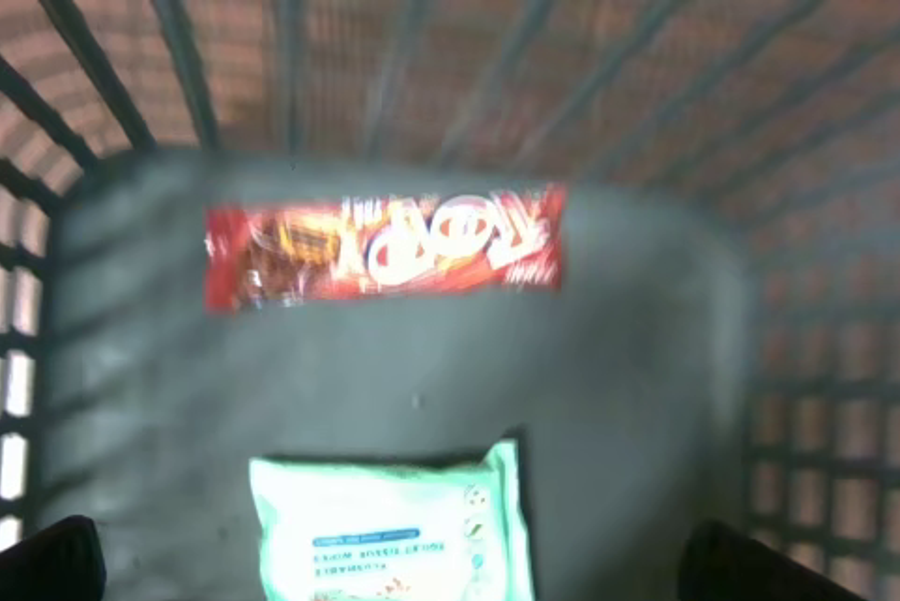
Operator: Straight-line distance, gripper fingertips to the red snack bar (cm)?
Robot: 21.2
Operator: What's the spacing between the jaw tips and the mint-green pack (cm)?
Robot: 19.5
